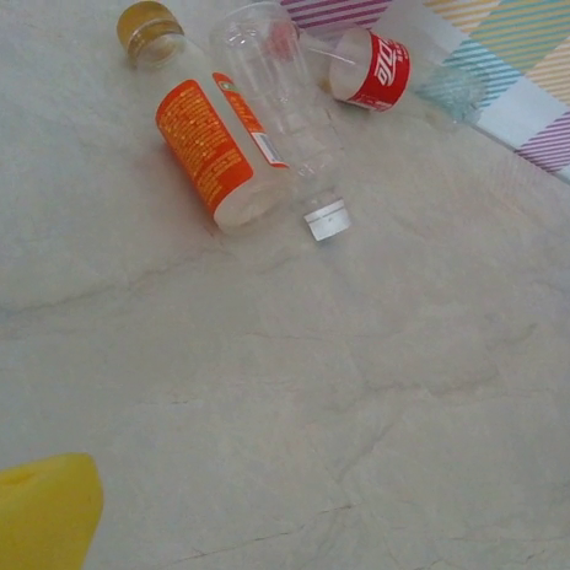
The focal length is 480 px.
If the camera panned left, would the orange label at (189,123)'s distance from the centre of the view grow?
No

If the image is split into two equal columns numbered 0 and 1 from the right, which holds the amber cap at (143,21), column 0 or column 1?
Column 1

If the red label at (383,86) were in the middle of the frame, which direction, left or right, would the camera turn to put the amber cap at (143,21) there instead?
Left

In a pixel editor, which arrow, left or right, would you hold to drag a marker placed on the orange label at (189,123) over to the white cap at (328,220)?
Right

Suppose a laser rangefinder on the camera measures both. Which reflection returns later, the orange label at (189,123) or the red label at (383,86)?
The red label

Scanning this photo from top to bottom, which do you reach first, the white cap at (328,220) or the red label at (383,86)?
The red label

